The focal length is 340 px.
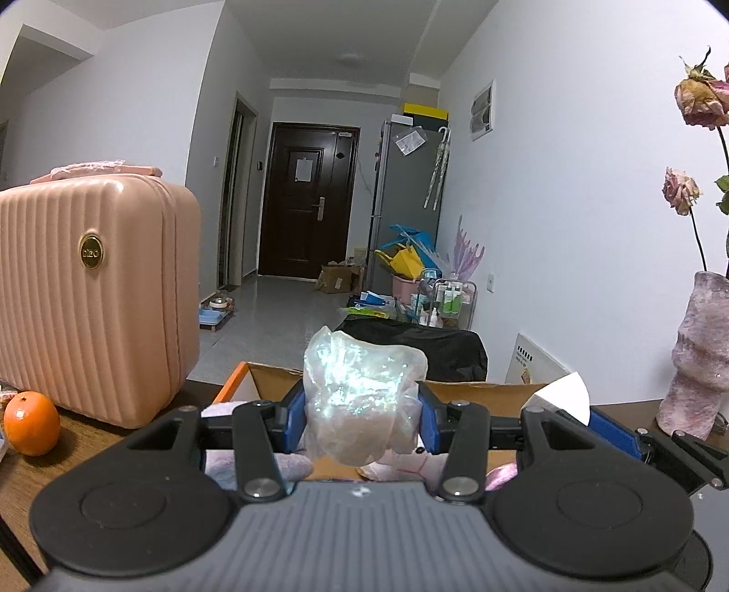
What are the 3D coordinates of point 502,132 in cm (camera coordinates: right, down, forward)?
(74.5, -92.3, 154.8)

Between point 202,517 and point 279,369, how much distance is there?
0.881 feet

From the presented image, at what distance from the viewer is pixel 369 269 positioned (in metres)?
2.904

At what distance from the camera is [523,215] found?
53.46 inches

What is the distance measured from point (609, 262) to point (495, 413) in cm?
78.3

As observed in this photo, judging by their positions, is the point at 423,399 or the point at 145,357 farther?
the point at 145,357

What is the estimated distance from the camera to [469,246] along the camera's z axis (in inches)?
79.25

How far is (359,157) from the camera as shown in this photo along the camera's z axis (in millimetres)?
4241

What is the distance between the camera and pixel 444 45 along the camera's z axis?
2.260 metres

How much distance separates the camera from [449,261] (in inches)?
93.28

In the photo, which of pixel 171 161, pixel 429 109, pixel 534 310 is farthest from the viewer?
pixel 429 109

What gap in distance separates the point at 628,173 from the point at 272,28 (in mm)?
3207

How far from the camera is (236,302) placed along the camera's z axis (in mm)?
3236

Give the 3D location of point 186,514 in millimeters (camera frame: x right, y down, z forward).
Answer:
(-31, 37, 46)

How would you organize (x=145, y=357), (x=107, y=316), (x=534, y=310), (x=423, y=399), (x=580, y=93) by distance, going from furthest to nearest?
(x=534, y=310) > (x=580, y=93) > (x=145, y=357) > (x=107, y=316) > (x=423, y=399)

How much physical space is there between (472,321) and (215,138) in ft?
8.292

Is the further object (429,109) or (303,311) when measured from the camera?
(303,311)

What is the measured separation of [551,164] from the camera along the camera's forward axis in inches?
43.76

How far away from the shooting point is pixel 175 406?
0.321 meters

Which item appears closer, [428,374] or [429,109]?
[428,374]

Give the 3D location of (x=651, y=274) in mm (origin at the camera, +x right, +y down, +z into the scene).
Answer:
(724, -76, 624)

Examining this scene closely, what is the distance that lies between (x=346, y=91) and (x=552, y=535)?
4641mm

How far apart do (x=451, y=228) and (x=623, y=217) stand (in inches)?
67.06
